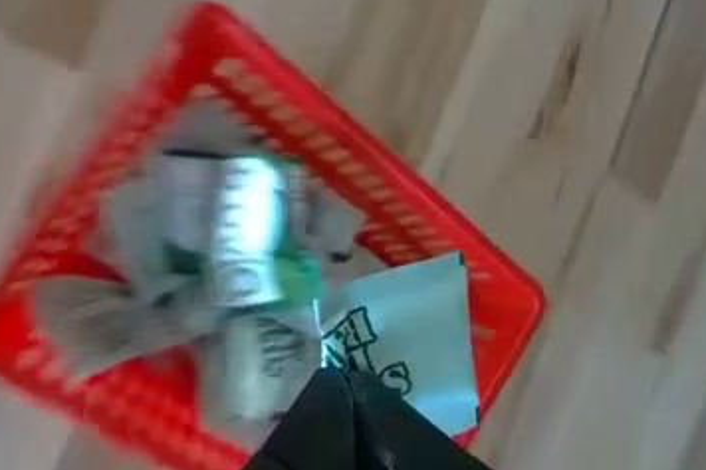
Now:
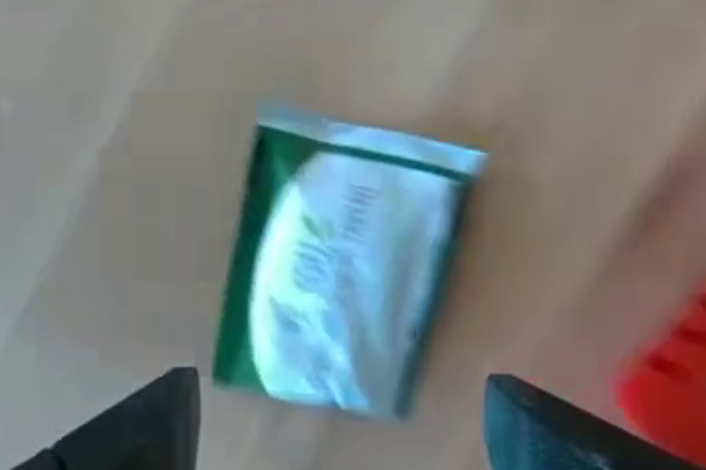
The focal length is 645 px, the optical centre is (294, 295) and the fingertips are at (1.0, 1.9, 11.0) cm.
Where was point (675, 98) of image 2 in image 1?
[32, 137]
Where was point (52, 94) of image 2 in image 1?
out of view
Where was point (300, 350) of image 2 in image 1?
out of view
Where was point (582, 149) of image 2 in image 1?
out of view
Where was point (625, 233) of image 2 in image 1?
[19, 217]
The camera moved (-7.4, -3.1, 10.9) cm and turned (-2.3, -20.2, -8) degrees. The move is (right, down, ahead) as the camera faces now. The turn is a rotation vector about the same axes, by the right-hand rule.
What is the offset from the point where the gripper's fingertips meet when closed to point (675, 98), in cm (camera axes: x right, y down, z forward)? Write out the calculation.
Same point in image 1: (32, 137)
Lens distortion: small
Corrected for the turn = (32, 137) rotated by (2.3, 20.2, 8) degrees = (295, 103)
Disparity in x = 295 - 675 = -380 px
Pixels from centre = 295 - 294 = 1 px
Depth = (focal length * move right - pixels from centre * move ahead) / disparity = (645 * (-7.4) - 1 * 10.9) / (-380) = (-4773 - 10.9) / (-380) = -4783.9 / (-380) = 12.6 cm
Right of the camera = (x - centre x) * depth / focal length = (675 - 294) * 12.6 / 645 = 7.4 cm
Down from the camera = (y - centre y) * depth / focal length = (98 - 295) * 12.6 / 645 = -3.8 cm
From the fingertips = (right, down, depth) - fingertips = (7.4, -3.8, 12.6) - (1.0, 1.9, 11.0) = (6.4, -5.7, 1.6) cm
Would closing now pinch that exact spot? no
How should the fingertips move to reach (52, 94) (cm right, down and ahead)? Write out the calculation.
Same point in image 1: out of view, so can't triangulate
Depth by eye ≈ 11.7 cm
Right of the camera = (x - centre x) * depth / focal length = (52 - 294) * 11.7 / 645 = -4.4 cm
Down from the camera = (y - centre y) * depth / focal length = (94 - 295) * 11.7 / 645 = -3.6 cm
From the fingertips = (right, down, depth) - fingertips = (-4.4, -3.6, 11.7) - (1.0, 1.9, 11.0) = (-5.4, -5.5, 0.7) cm
Would closing now pinch that exact spot? no
